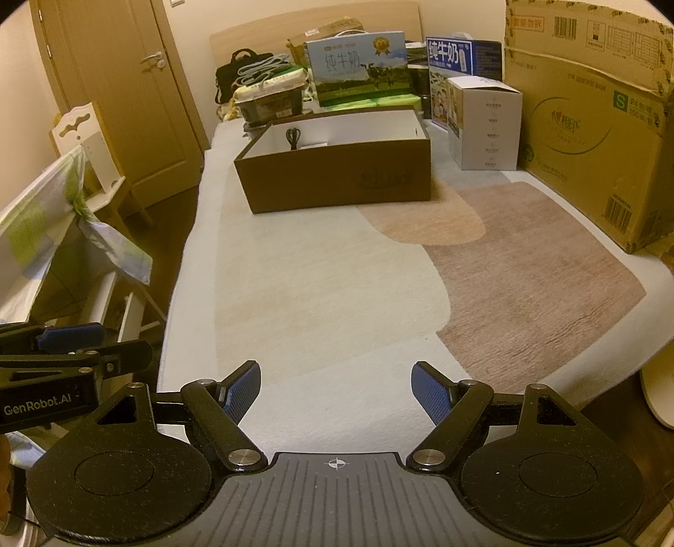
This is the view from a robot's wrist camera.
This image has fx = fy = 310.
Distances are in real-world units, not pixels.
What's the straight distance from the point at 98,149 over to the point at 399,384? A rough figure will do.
Somewhere around 176 centimetres.

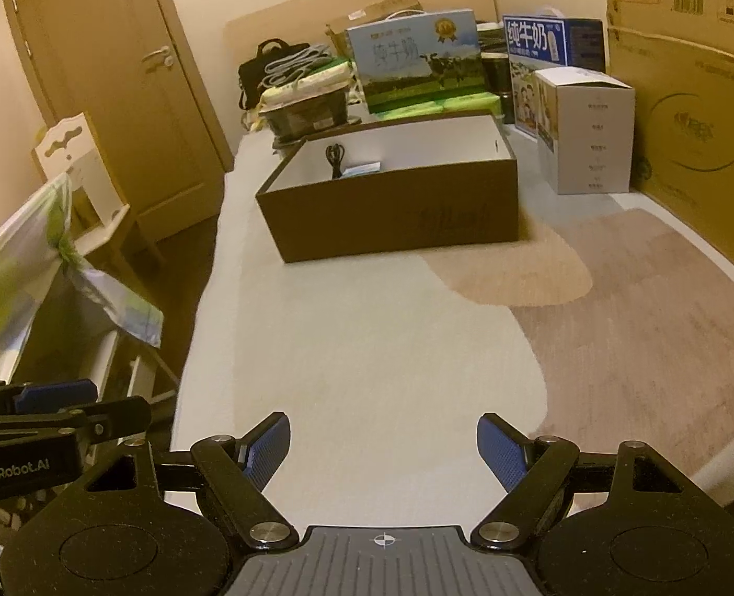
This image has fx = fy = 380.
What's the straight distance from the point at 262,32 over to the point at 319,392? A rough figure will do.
Somewhere around 182 centimetres.

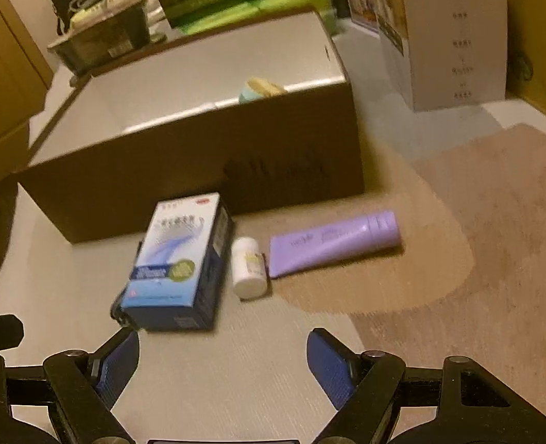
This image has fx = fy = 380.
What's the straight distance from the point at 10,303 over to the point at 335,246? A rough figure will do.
Somewhere around 38 centimetres.

